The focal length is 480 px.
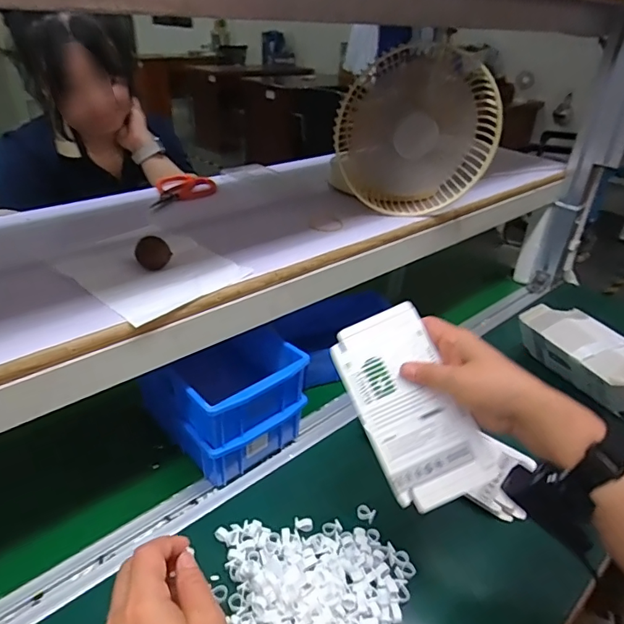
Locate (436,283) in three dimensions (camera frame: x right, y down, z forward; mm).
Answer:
(295, -68, 1133)

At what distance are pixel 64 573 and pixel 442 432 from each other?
1.216 feet

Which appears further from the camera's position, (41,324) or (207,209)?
(207,209)

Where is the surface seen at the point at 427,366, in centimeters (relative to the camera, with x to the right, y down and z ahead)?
(10.1, 4.8, 42.0)

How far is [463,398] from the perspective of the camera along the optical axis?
0.41 m

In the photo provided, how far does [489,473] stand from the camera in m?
0.41

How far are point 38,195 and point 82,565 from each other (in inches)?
29.24

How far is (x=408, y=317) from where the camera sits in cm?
45.9

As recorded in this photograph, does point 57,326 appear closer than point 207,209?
Yes

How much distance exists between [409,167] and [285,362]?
12.72 inches

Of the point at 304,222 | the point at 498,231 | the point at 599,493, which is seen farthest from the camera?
the point at 498,231

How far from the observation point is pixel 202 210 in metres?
0.60

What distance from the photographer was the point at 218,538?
0.46 metres

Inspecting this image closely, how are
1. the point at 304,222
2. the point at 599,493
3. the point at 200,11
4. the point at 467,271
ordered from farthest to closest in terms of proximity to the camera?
1. the point at 467,271
2. the point at 304,222
3. the point at 599,493
4. the point at 200,11

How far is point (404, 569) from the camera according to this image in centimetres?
45.2

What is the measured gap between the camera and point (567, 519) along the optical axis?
0.36 metres

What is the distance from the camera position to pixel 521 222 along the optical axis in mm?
933

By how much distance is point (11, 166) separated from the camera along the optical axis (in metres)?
0.90

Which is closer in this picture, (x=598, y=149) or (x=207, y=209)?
(x=207, y=209)

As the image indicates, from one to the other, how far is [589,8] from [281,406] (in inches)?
29.50

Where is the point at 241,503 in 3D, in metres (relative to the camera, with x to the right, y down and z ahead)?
(-0.074, 0.200, 0.500)

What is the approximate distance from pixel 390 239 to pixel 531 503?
32.4 cm

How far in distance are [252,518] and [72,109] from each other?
0.78 metres
